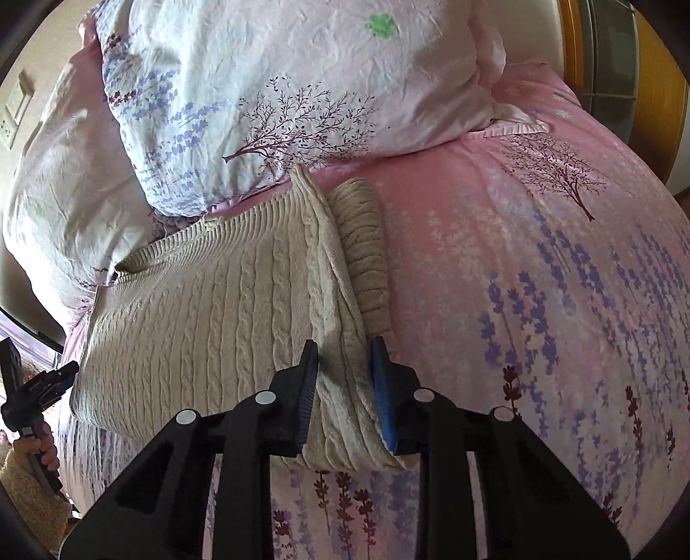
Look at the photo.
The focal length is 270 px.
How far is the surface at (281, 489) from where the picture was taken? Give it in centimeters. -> 12.0
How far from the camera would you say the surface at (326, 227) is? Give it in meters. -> 0.167
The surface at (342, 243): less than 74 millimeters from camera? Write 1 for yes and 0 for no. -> 0
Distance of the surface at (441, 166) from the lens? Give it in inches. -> 8.3
